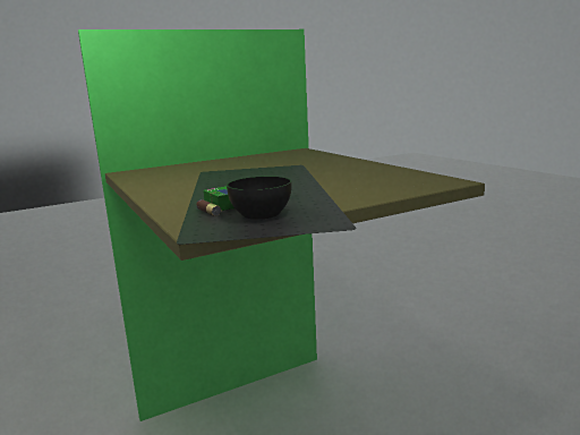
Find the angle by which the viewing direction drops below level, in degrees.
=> 16°
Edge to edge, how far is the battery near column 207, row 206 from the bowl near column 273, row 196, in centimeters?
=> 2.7cm
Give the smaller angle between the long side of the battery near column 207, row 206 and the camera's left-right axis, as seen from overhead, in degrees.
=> 55°
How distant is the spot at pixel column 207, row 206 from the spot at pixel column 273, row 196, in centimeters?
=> 15.0cm
